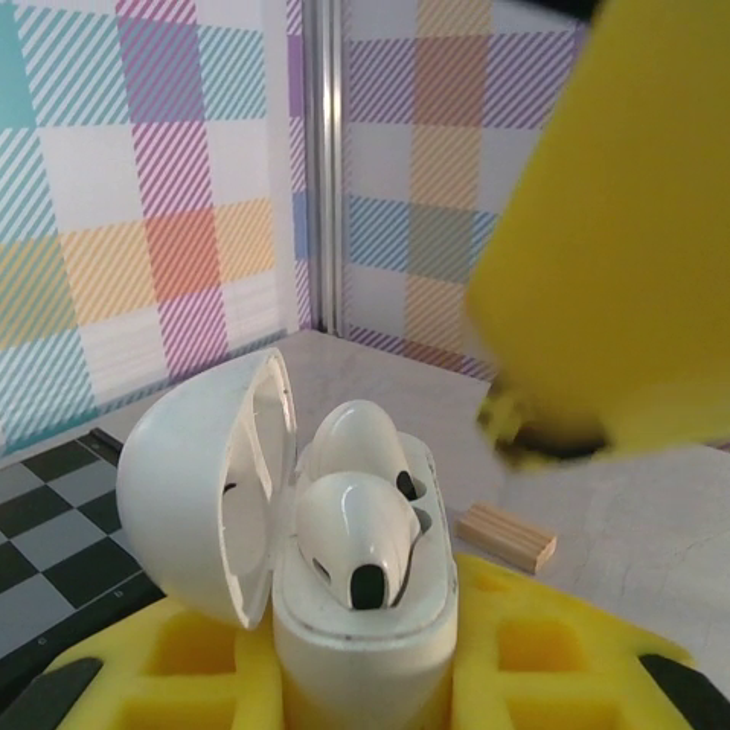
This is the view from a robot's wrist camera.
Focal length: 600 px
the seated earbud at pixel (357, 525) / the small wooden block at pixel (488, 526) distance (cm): 36.3
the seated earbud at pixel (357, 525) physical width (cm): 1.3
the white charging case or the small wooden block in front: white charging case
